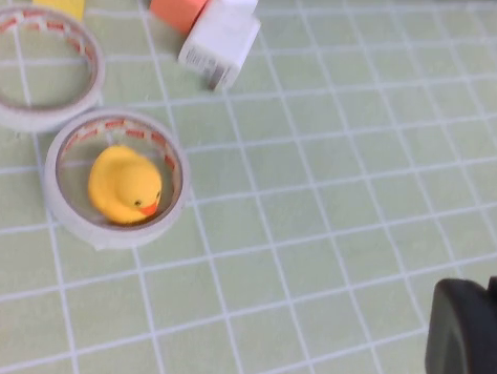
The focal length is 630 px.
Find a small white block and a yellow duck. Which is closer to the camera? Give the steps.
Small white block: at (216, 46), depth ≈ 47.0 cm
Yellow duck: at (126, 182), depth ≈ 39.2 cm
Comparison: 39.2 < 47.0
Answer: yellow duck
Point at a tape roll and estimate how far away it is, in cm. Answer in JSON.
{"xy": [23, 119], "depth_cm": 41.0}
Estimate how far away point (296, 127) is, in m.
0.50
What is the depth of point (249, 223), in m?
0.45
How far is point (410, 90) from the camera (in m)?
0.56
